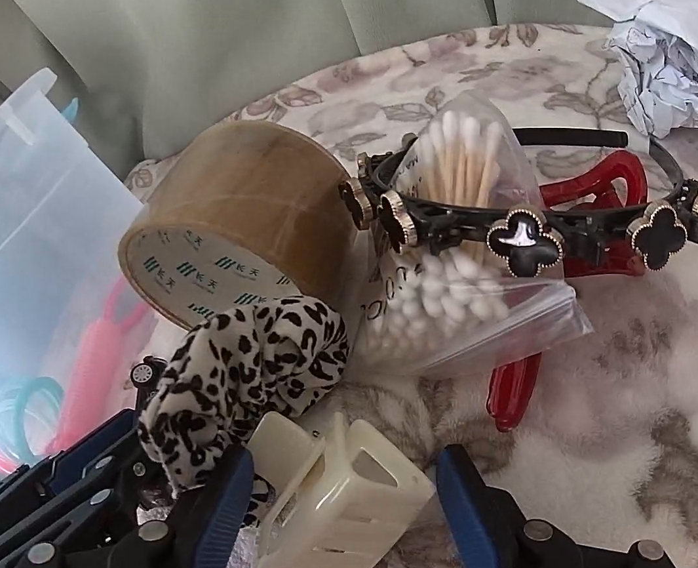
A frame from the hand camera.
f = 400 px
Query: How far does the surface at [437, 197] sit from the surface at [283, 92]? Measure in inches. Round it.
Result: Somewhere around 11in.
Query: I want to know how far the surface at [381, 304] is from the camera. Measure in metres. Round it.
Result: Somewhere near 0.12m.
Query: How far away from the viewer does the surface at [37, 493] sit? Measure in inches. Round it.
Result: Around 4in.
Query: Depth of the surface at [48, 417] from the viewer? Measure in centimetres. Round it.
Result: That's 17cm.
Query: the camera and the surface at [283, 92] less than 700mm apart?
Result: Yes
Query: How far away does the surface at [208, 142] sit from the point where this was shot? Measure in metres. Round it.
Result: It's about 0.14m away.
